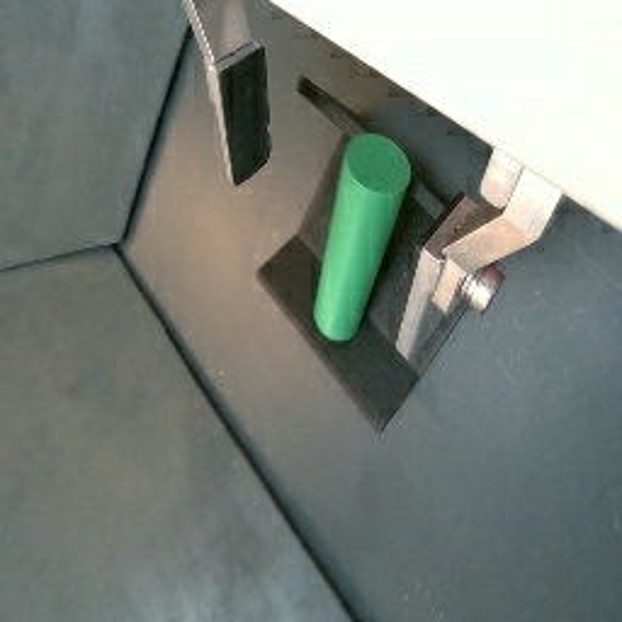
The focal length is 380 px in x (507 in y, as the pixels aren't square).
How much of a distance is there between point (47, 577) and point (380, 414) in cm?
28.5

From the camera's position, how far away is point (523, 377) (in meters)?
0.226

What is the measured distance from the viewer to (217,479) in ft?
1.070

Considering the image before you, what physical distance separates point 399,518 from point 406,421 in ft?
0.185

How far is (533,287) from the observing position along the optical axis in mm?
219

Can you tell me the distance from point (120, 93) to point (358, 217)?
274 millimetres

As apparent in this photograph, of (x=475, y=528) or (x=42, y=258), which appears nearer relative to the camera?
(x=475, y=528)

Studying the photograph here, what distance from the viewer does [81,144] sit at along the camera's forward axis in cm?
35.6

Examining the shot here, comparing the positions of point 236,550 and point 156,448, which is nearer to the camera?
point 236,550

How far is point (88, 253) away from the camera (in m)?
0.407

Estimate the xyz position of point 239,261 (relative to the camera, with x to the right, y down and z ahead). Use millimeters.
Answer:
(-56, -32, 329)

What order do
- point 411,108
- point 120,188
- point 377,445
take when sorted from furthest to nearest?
point 120,188 > point 377,445 > point 411,108

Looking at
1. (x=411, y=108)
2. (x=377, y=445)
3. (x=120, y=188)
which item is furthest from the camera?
(x=120, y=188)

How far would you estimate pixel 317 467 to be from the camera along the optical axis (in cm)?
30.8

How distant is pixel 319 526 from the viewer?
12.28 inches

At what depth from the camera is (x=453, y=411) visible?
249mm

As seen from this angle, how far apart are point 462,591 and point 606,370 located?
142mm

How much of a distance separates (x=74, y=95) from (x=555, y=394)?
1.364 feet

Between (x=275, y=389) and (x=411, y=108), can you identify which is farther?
(x=275, y=389)

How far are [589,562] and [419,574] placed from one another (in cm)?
10.4

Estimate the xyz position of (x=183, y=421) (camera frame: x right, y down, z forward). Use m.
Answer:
(-0.110, 0.076, 0.344)

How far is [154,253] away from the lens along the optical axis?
38.4 centimetres

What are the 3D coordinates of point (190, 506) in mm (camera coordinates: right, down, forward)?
(-96, 124, 319)
